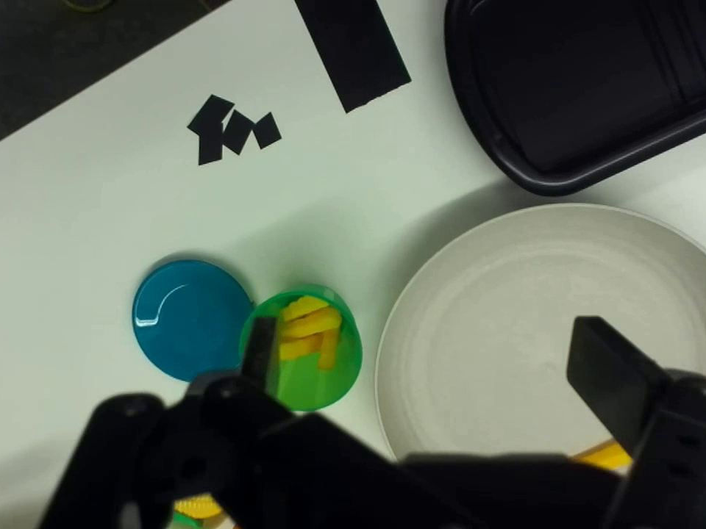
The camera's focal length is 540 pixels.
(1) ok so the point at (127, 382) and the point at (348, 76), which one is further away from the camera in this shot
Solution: point at (127, 382)
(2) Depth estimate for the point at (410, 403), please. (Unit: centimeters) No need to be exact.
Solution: 41
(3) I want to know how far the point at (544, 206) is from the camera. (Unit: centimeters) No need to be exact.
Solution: 35
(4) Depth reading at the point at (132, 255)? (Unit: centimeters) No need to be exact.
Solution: 41
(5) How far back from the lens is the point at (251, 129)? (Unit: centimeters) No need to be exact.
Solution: 38
